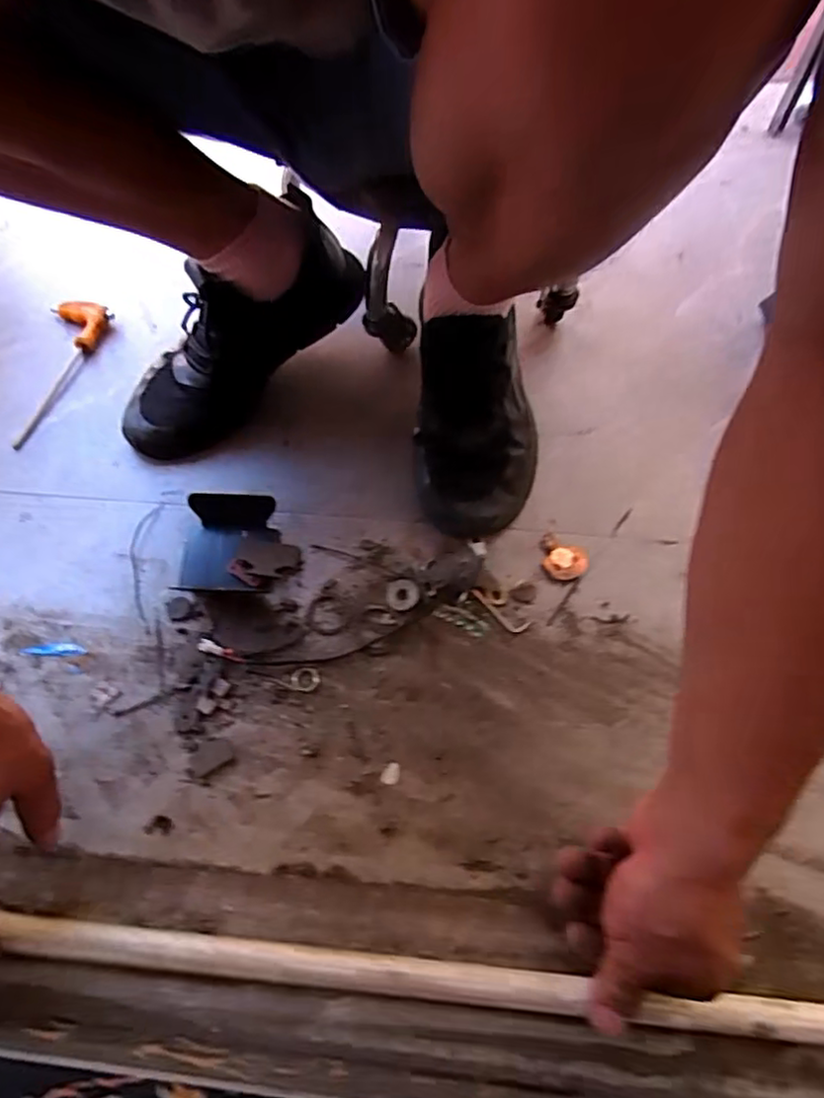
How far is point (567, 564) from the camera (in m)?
0.543
